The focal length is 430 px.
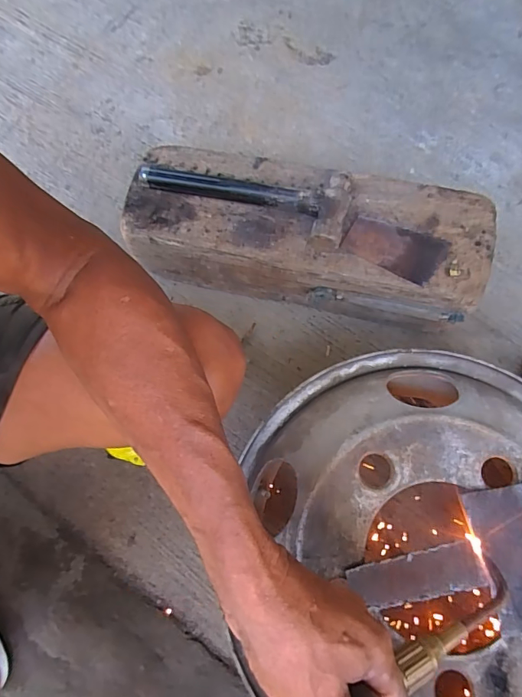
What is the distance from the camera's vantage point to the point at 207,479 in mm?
255

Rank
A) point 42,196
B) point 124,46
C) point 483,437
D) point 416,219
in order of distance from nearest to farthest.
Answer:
1. point 42,196
2. point 483,437
3. point 416,219
4. point 124,46

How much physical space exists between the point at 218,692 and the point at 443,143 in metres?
0.915

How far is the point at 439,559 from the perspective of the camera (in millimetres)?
408

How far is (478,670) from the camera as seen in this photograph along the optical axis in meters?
0.387

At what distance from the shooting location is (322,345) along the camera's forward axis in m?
0.677

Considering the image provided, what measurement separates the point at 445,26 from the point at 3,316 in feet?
3.102

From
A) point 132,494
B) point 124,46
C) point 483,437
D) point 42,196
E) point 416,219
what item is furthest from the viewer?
point 124,46

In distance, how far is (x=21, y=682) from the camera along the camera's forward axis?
53.4cm

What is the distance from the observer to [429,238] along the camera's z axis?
0.553 m

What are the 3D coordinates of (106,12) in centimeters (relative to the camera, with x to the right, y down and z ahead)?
(-29.8, -64.9, 83.4)

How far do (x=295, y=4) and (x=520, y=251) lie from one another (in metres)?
0.631

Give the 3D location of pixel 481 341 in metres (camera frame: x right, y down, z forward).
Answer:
(0.346, -0.010, 0.678)

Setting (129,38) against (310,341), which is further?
(129,38)

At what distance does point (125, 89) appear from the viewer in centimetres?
79.5

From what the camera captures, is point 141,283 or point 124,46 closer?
point 141,283

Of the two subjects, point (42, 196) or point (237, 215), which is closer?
point (42, 196)

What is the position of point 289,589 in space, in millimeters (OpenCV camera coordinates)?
(16, 135, 242)

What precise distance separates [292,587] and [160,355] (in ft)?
0.516

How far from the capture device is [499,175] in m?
0.761

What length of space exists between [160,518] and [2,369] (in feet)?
1.110

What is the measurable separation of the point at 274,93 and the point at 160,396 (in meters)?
0.724

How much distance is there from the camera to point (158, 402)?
26.8cm
